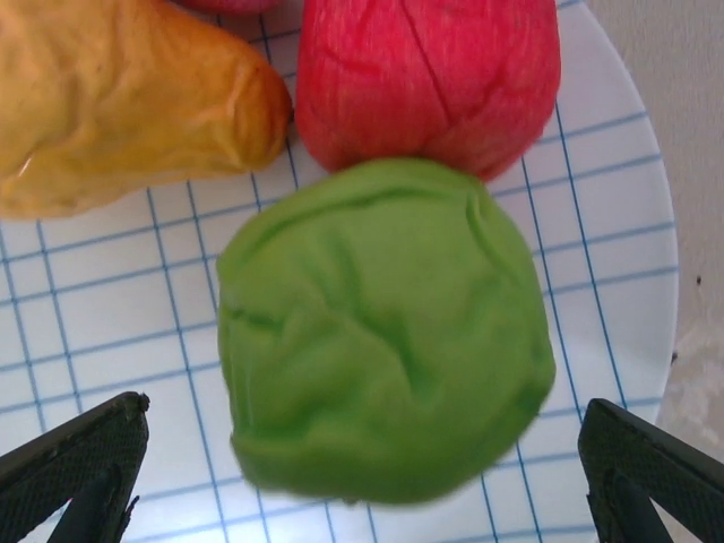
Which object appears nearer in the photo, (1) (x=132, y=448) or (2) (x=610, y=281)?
(1) (x=132, y=448)

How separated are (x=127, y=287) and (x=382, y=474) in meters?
0.103

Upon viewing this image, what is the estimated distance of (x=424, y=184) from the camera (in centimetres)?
8.0

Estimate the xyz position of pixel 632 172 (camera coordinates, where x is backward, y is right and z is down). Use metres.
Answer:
(-0.126, 0.078, -0.028)

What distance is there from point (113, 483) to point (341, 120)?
8.1 centimetres

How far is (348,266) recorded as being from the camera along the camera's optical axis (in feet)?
0.235

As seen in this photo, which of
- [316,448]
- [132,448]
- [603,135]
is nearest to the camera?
[316,448]

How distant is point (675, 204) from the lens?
137 millimetres

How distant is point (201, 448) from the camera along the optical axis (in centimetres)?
13.5

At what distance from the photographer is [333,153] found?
93 millimetres

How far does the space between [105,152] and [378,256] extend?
60 mm

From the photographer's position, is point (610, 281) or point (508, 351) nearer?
point (508, 351)

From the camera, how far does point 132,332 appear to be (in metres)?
0.135

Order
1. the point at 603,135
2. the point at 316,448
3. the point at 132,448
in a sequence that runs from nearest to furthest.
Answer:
1. the point at 316,448
2. the point at 132,448
3. the point at 603,135

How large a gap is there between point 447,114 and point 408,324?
3.9 centimetres

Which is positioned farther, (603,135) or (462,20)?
(603,135)

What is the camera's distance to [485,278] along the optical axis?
0.076 metres

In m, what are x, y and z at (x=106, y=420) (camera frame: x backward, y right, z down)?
(-0.081, -0.046, 0.028)

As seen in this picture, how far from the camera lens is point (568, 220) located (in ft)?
0.430

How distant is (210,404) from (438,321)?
0.093 m

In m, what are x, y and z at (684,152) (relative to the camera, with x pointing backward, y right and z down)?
(-0.136, 0.100, -0.036)

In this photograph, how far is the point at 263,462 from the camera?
0.234 feet

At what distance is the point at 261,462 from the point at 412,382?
2.8cm
